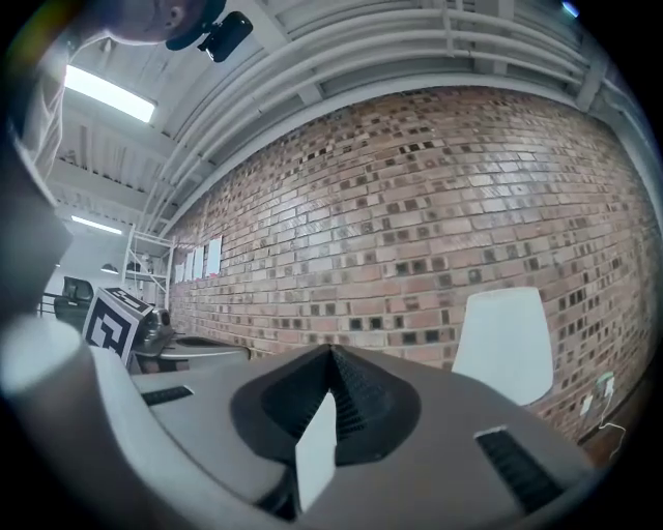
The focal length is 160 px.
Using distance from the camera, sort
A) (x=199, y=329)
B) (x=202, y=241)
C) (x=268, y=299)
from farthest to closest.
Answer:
1. (x=202, y=241)
2. (x=199, y=329)
3. (x=268, y=299)

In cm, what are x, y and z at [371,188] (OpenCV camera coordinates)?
(16.9, -31.3, 60.8)

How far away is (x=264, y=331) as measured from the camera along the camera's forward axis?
69.5 centimetres

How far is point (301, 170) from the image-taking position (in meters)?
0.79

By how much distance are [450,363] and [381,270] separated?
1.316 feet

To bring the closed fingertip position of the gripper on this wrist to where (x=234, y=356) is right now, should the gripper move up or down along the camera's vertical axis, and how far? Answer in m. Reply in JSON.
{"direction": "down", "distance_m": 0.055}

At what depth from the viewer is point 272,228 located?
0.79m

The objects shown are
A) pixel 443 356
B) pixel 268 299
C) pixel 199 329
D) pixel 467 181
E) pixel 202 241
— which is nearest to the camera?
pixel 443 356

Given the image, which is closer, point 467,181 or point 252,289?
point 467,181

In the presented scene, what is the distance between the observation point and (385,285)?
52.5 cm

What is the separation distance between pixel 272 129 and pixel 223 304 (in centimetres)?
141.4

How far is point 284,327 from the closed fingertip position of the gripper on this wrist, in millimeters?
629

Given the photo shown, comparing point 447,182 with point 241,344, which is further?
point 241,344

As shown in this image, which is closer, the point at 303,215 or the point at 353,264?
the point at 353,264

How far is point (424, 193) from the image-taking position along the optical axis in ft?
1.70

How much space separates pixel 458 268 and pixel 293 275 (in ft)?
2.10

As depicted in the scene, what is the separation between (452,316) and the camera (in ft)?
1.37

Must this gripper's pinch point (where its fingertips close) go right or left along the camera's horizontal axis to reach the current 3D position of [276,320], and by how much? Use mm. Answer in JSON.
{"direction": "left", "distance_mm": 248}

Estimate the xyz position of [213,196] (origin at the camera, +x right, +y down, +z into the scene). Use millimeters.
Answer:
(-1116, -644, 1219)

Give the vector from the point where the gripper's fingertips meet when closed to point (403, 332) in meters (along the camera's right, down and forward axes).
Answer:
(0.250, 0.180, 0.365)

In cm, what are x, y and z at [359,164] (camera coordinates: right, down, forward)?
(13.5, -46.5, 65.1)

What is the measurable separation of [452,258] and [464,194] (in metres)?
0.26

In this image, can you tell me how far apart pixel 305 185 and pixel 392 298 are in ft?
2.20

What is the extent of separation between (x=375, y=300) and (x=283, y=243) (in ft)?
1.62

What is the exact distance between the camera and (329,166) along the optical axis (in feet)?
2.35

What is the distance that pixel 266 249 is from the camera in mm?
775

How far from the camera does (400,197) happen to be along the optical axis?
21.81 inches
